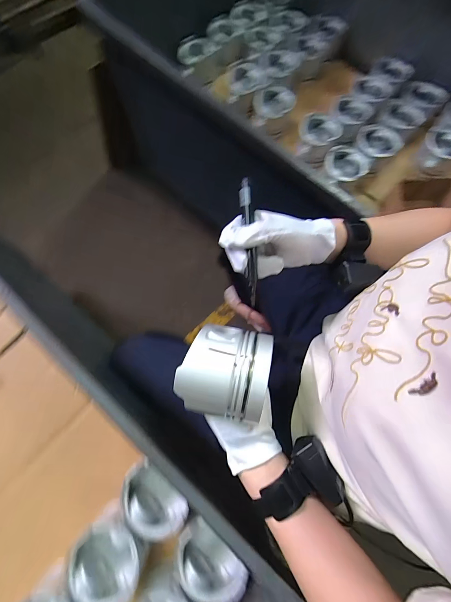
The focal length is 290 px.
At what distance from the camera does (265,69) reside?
0.852 metres

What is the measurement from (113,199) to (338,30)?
94.0cm

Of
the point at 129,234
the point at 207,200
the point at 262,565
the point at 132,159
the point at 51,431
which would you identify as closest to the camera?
the point at 262,565

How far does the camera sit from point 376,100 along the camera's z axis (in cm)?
81.9

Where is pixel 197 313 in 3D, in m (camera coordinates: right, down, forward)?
(-0.151, 0.066, 1.518)

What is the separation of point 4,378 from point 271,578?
1.817 feet

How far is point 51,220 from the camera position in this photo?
1167 mm

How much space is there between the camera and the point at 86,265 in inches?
52.71

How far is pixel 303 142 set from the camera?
0.784 metres

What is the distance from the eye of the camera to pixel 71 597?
40.2cm

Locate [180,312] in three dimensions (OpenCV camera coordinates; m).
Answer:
(-0.237, 0.060, 1.518)

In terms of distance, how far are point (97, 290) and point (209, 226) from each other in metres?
0.650

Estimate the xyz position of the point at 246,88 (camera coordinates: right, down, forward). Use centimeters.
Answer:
(6.2, -61.8, 83.3)

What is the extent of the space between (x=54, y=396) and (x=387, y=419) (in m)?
0.579

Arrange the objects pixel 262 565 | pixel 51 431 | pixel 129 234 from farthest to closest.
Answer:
pixel 129 234, pixel 51 431, pixel 262 565

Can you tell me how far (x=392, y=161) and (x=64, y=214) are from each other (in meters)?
1.194

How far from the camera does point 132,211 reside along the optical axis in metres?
1.173

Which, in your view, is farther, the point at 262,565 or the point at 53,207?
the point at 53,207

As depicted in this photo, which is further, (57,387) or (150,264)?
(150,264)

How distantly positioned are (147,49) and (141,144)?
334 mm

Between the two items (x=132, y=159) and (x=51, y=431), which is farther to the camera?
(x=132, y=159)

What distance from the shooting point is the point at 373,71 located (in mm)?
856

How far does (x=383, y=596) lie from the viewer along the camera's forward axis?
27.4 cm
